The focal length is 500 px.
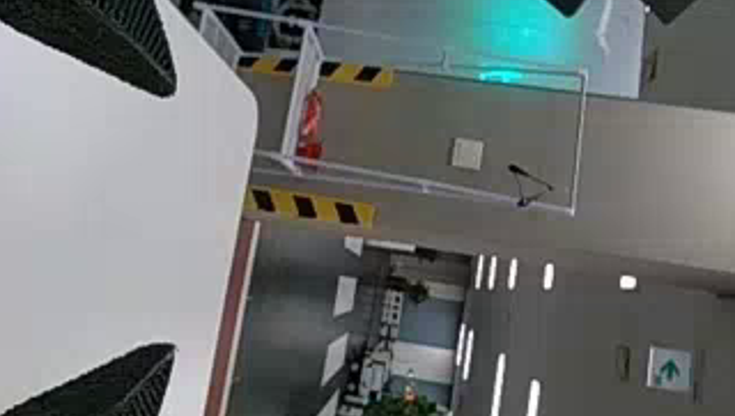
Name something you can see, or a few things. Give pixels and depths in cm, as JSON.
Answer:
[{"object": "green arrow sign", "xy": [669, 368], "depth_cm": 278.6}]

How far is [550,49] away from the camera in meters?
2.289

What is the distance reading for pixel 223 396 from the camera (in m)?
3.005

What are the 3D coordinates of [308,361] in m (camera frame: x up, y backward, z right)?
(-1.728, -5.545, -0.654)

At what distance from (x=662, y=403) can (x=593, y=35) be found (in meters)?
2.384

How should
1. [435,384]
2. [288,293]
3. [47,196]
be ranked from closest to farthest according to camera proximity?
1. [47,196]
2. [288,293]
3. [435,384]

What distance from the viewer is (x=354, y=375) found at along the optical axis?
31.319 feet

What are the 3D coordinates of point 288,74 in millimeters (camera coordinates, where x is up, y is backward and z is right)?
(611, -2299, -362)

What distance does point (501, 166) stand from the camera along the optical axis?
213.5 cm

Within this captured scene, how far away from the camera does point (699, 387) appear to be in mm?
2773

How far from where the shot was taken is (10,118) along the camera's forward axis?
27.5 cm

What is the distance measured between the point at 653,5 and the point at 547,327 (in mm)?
5111

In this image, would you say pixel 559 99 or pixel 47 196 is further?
pixel 559 99

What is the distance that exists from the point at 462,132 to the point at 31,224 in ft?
6.600

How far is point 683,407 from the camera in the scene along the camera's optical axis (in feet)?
9.494

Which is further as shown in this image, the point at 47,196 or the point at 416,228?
the point at 416,228

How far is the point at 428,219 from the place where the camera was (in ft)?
6.984

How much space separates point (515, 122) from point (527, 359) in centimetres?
560.7
